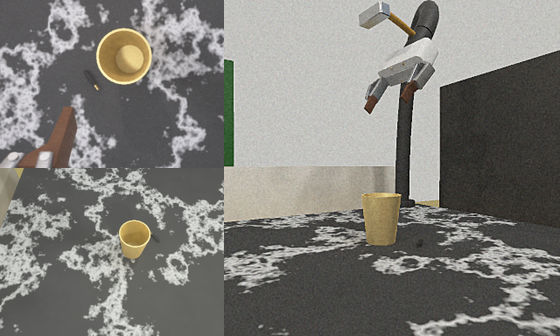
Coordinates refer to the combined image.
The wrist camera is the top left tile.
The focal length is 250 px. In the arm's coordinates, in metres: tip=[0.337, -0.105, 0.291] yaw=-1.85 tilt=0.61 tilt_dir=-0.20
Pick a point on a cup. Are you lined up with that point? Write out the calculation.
Cup: at (123, 56)
Spot straight below the gripper: (155, 88)
Gap right in the picture ≈ -0.053 m
Gap up in the picture ≈ 0.052 m
Picture right, in the arm's axes = (cos(yaw), sin(yaw)) = (cos(-1.85), sin(-1.85)) = (-0.276, -0.961)
Picture up, in the arm's axes = (-sin(yaw), cos(yaw)) = (0.961, -0.276)
Move = gap right × picture right + gap up × picture up = -0.053 × (-0.276, -0.961) + 0.052 × (0.961, -0.276) = (0.065, 0.037) m
New position = tip + move = (0.337, -0.105) + (0.065, 0.037) = (0.402, -0.068) m
Length of the move = √(0.065² + 0.037²) = 0.075 m
Lined up (within 0.02 m)? 0.075 ≥ 0.02, so no
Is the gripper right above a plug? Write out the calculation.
Plug: at (91, 79)
Spot straight below the gripper: (155, 88)
Gap right in the picture ≈ -0.107 m
Gap up in the picture ≈ 0.013 m
Picture right, in the arm's axes = (cos(yaw), sin(yaw)) = (cos(-1.85), sin(-1.85)) = (-0.276, -0.961)
Picture up, in the arm's axes = (-sin(yaw), cos(yaw)) = (0.961, -0.276)
Move = gap right × picture right + gap up × picture up = -0.107 × (-0.276, -0.961) + 0.013 × (0.961, -0.276) = (0.042, 0.099) m
New position = tip + move = (0.337, -0.105) + (0.042, 0.099) = (0.379, -0.006) m
Length of the move = √(0.042² + 0.099²) = 0.108 m
Lined up (within 0.02 m)? 0.108 ≥ 0.02, so no
